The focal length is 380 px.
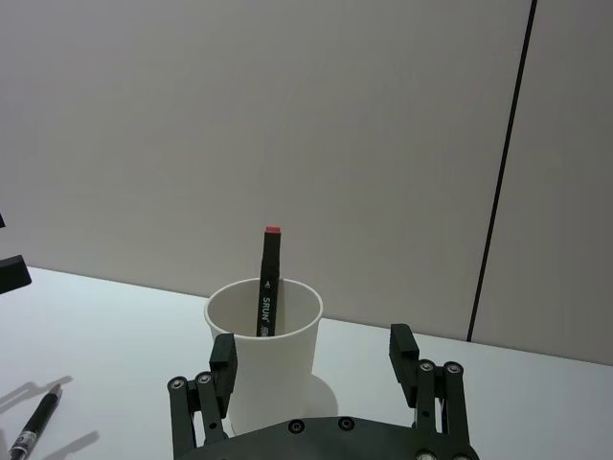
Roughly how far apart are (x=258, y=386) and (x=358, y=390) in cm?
12.7

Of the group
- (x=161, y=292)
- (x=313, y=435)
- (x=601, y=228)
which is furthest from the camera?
(x=161, y=292)

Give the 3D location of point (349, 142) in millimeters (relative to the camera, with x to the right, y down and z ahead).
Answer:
(46, -91, 390)

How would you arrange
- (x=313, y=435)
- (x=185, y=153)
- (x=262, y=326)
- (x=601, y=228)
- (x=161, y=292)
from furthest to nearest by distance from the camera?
1. (x=161, y=292)
2. (x=185, y=153)
3. (x=601, y=228)
4. (x=262, y=326)
5. (x=313, y=435)

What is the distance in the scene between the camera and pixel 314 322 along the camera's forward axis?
271 millimetres

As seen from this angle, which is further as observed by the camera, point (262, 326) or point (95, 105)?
point (95, 105)

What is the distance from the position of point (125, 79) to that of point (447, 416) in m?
0.462

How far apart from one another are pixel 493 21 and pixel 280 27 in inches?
7.70

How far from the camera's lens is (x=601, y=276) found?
1.200 feet

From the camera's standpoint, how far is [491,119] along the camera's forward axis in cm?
34.9

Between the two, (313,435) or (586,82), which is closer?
(313,435)

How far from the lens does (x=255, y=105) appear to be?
1.322 ft

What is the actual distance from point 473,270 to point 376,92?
0.210 m

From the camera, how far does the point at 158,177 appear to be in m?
0.462

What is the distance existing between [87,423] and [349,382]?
231 millimetres

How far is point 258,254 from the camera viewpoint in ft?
1.507

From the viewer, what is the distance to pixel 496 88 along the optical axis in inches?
13.41

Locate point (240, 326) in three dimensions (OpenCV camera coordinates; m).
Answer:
(-0.054, 0.081, 0.320)

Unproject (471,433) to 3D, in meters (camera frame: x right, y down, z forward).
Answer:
(0.140, 0.170, 0.313)

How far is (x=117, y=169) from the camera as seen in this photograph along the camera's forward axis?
473 millimetres

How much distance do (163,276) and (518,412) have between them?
432mm

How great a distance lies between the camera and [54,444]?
11.59 inches
